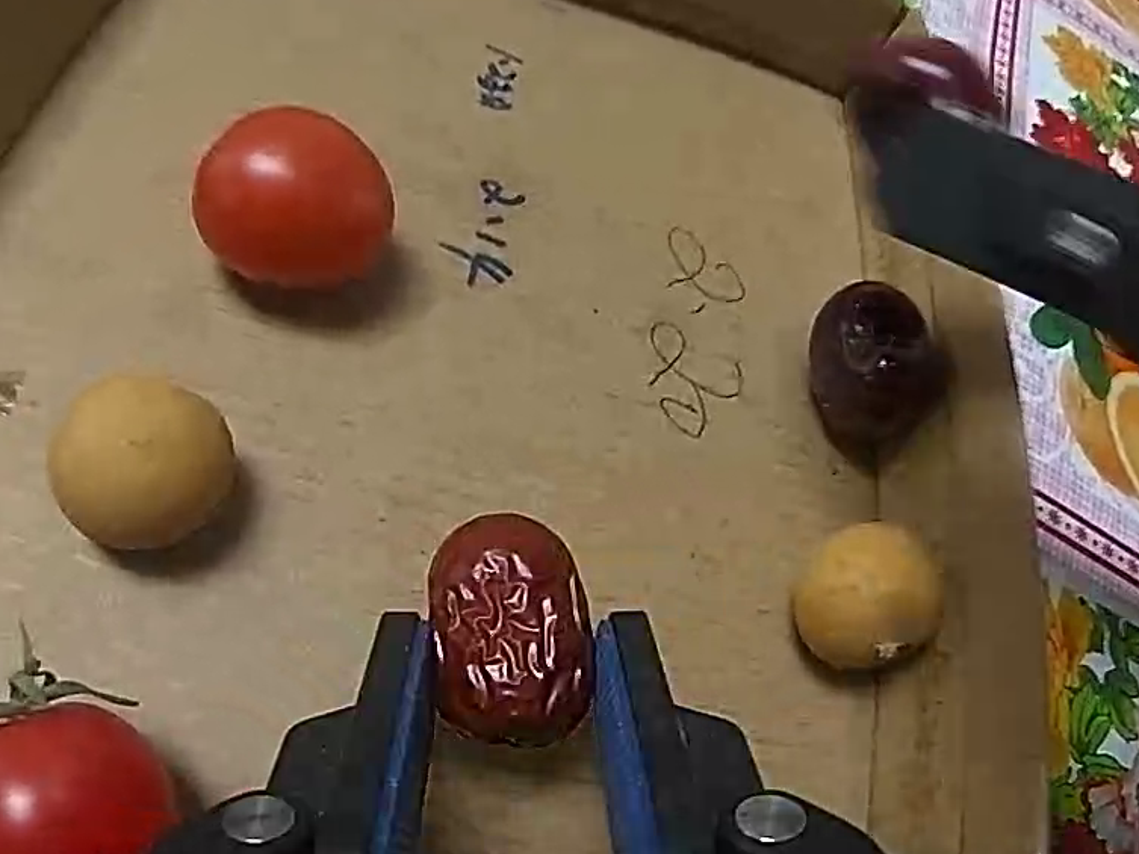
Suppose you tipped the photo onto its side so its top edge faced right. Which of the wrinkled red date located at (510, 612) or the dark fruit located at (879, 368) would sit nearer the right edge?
the dark fruit
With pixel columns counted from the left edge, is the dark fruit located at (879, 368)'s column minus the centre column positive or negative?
positive
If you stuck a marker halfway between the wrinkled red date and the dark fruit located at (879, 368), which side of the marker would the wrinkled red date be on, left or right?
left
